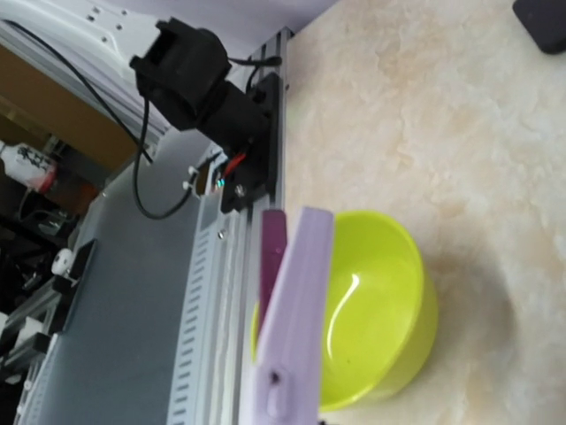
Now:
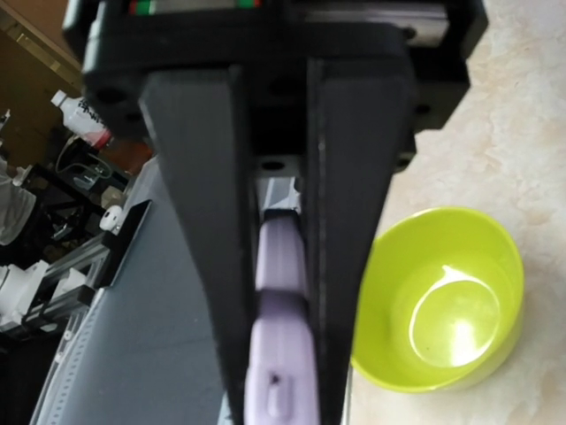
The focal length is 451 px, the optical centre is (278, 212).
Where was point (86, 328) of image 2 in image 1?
[43, 375]
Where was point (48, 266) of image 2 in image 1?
[7, 318]
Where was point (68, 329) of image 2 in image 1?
[28, 379]
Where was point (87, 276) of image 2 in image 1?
[43, 323]
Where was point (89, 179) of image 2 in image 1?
[54, 224]
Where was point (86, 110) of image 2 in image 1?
[25, 156]
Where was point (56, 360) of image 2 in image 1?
[18, 412]
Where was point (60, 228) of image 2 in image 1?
[30, 277]
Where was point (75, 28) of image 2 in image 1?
moved
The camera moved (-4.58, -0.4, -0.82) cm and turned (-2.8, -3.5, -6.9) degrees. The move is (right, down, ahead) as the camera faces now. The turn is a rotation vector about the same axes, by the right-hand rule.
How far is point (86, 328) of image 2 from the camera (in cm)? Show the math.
Match in image 1: (43, 375)
Lens distortion: too large to triangulate
Depth ≈ 66.0 cm
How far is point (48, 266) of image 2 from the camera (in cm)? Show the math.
Match in image 1: (7, 318)
Lens distortion: too large to triangulate
Depth ≈ 93.9 cm
